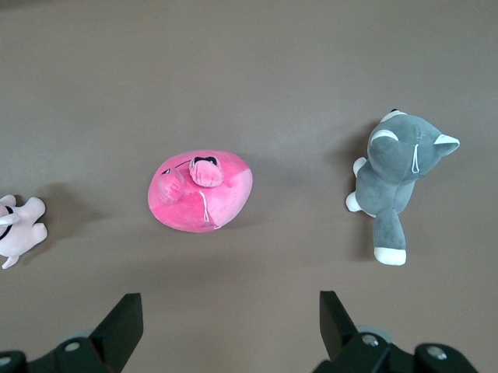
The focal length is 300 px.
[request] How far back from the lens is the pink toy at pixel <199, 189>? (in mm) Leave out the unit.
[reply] 466
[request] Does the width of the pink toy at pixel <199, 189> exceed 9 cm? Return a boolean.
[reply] true
